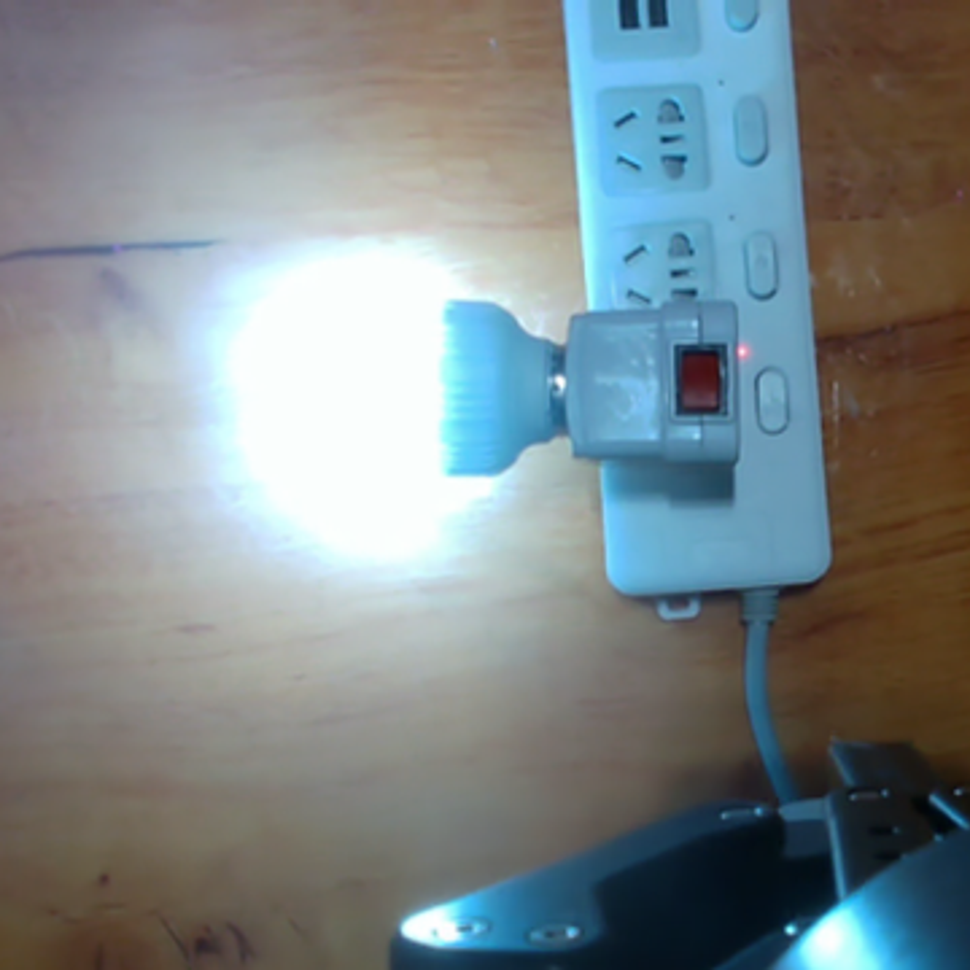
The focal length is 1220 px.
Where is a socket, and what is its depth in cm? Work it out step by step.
Location: (653, 133)
Opposite edges: (598, 143), (706, 136)
Apparent size = √((706 - 598)² + (143 - 136)²) = 108 px
True size ≈ 3.3 cm
Distance from the camera = focal length · true size / apparent size = 1220 · 3.3 / 108 = 37.3 cm
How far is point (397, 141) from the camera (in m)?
0.411
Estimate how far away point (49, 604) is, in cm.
40.5
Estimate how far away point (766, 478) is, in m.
0.374
